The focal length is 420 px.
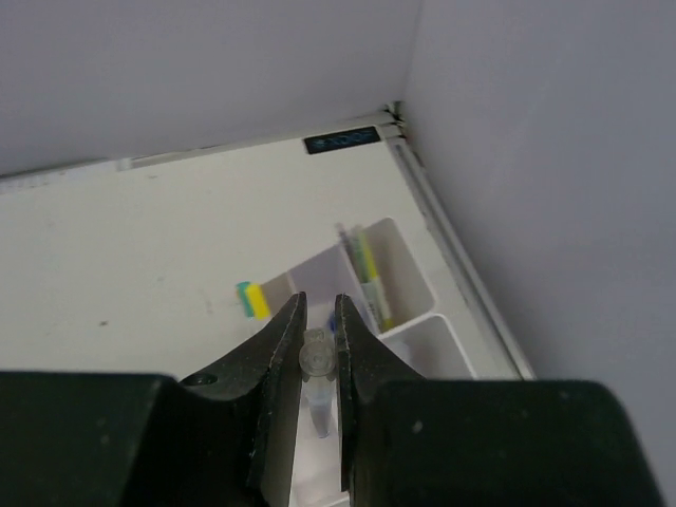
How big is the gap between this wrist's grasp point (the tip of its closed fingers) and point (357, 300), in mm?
208

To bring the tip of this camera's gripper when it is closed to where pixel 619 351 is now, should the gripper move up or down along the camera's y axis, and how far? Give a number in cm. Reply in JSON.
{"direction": "down", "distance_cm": 6.2}

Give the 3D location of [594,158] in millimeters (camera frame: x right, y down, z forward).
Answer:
(205, -81, 328)

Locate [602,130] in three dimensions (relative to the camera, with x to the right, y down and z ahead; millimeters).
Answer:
(203, -99, 315)

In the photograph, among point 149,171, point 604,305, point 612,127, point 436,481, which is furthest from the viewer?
point 149,171

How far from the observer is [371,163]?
0.572 metres

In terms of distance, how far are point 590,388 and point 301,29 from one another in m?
0.555

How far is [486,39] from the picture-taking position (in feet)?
1.368

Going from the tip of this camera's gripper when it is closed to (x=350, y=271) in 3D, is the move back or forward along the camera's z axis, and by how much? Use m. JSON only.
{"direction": "forward", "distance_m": 0.207}

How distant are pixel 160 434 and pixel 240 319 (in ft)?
1.396

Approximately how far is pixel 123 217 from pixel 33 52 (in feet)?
0.634

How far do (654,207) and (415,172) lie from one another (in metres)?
0.330

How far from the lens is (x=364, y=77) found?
589 mm

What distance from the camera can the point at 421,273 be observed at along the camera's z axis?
33.0cm

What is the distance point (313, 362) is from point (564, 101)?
13.33 inches

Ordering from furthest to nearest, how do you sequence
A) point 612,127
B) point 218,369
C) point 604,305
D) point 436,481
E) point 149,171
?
point 149,171 > point 604,305 > point 612,127 > point 218,369 > point 436,481

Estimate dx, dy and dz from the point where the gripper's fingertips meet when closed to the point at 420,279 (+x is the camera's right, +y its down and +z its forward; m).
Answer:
(0.073, -0.001, 0.185)

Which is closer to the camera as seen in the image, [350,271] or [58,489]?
[58,489]

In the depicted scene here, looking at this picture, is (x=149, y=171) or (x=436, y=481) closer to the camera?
(x=436, y=481)

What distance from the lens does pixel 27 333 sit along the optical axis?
43.1cm

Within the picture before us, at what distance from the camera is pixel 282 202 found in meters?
0.531

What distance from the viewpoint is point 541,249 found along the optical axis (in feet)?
1.354

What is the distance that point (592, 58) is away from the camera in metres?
0.308

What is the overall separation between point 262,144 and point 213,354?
1.008 ft

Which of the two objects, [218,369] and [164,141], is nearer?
[218,369]

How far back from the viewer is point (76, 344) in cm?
42.6

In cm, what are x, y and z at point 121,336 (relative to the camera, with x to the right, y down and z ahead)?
(-22.8, 8.1, 43.3)
